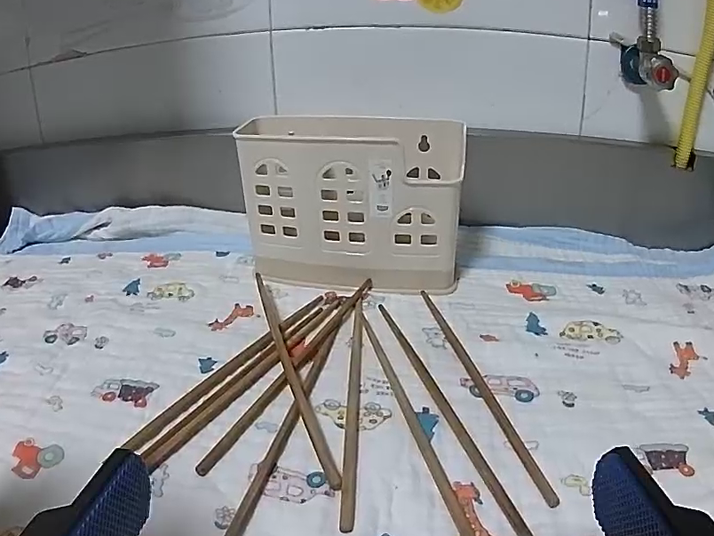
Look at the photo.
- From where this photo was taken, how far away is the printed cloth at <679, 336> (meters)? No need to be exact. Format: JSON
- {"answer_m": 0.42}
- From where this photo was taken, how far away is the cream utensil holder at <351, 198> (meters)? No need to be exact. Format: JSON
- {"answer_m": 0.45}
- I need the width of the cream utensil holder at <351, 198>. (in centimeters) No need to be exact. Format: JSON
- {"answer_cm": 19}
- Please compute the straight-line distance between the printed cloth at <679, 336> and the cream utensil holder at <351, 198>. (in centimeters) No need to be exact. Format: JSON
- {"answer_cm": 31}
